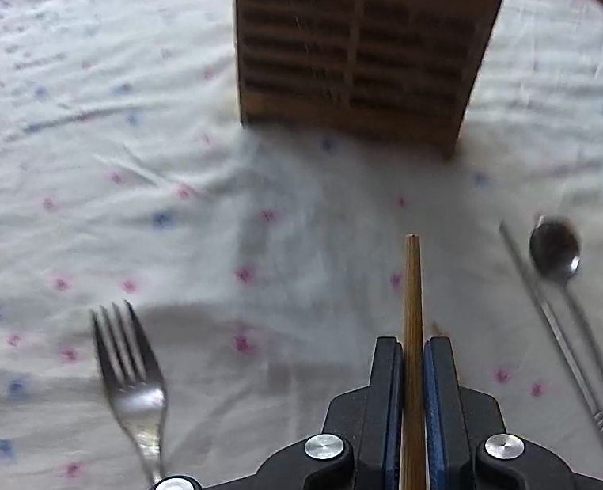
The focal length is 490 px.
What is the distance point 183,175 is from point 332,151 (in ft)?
0.301

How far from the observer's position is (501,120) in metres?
0.329

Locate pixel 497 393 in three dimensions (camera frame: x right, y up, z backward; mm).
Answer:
(86, -68, -201)

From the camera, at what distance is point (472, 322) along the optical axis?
0.224 metres

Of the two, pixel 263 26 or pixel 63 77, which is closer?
pixel 263 26

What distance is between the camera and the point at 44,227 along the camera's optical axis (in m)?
0.254

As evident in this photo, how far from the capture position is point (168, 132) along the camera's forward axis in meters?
0.305

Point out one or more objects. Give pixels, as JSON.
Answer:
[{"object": "chopstick", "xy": [412, 297]}]

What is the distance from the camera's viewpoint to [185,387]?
20.3 centimetres

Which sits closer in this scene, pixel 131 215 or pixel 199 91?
pixel 131 215

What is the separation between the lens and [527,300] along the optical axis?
23.2 cm

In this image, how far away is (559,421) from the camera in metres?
0.190

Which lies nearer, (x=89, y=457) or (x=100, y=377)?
(x=89, y=457)

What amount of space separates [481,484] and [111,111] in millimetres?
329

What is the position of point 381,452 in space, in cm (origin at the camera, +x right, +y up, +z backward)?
(1.2, -3.5, -7.7)

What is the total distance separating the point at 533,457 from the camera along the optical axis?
69 mm

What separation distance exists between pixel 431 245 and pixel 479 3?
132 mm

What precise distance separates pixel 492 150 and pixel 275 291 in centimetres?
18.0
